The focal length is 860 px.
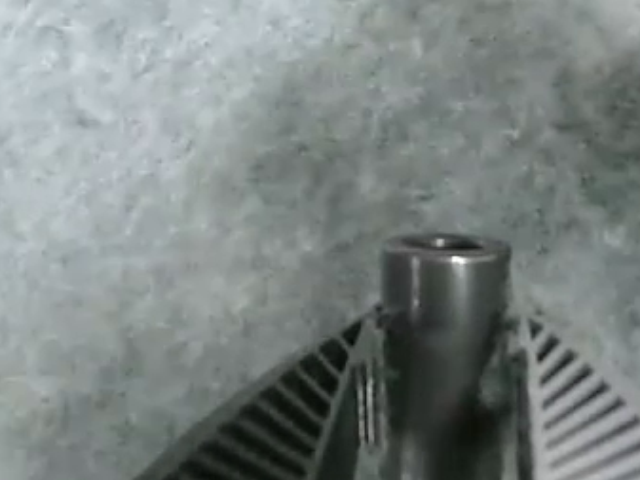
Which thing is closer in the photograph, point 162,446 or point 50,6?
point 162,446

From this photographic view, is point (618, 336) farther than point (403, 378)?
Yes

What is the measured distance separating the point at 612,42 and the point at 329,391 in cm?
11.8

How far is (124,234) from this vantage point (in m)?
0.23

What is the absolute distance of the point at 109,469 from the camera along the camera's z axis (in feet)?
0.67

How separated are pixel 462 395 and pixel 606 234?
0.223 ft

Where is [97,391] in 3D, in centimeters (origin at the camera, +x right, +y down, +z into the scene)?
(-5.3, 3.6, 21.5)

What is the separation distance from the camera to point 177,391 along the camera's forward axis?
20.5 centimetres

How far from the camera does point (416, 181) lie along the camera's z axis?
20.0 centimetres

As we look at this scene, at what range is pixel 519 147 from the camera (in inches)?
7.57

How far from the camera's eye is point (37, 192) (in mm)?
250

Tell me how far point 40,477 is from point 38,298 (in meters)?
0.05

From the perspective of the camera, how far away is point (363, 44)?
0.732ft

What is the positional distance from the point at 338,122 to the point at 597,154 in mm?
66

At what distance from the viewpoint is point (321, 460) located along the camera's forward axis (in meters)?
0.10

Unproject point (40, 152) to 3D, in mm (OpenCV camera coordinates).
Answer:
(-79, -25, 255)

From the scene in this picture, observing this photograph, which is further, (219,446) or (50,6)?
(50,6)
